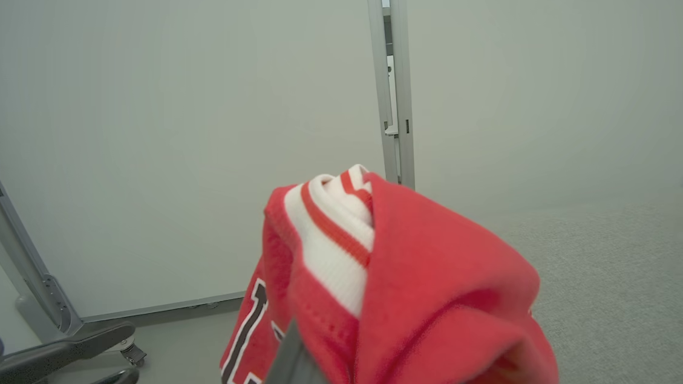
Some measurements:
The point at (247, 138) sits 72.3 cm from the camera.
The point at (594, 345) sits 25.2 cm from the camera.
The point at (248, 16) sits 63.3 cm from the camera.
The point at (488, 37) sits 67.6 cm from the camera.
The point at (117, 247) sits 79.3 cm from the camera.
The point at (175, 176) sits 74.0 cm from the camera.
